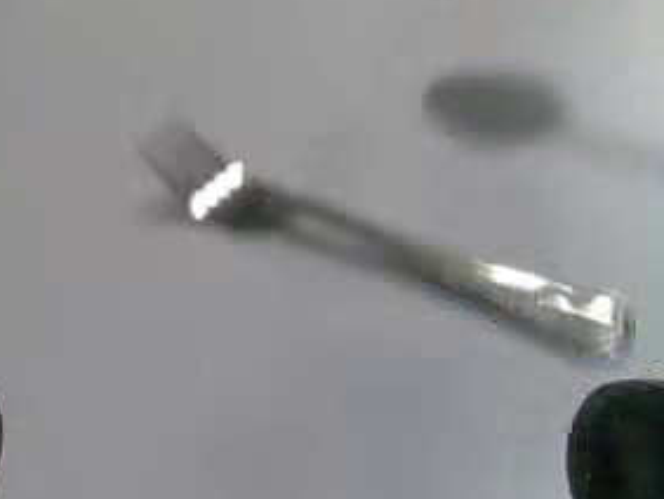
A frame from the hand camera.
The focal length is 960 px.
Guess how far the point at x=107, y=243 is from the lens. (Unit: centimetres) ~35.1 centimetres
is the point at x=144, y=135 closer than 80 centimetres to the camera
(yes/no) yes
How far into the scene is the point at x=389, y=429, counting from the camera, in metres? ~0.254 metres
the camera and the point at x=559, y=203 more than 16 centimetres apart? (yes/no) yes
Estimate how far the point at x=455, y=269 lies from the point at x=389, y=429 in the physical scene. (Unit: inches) ~2.5 inches
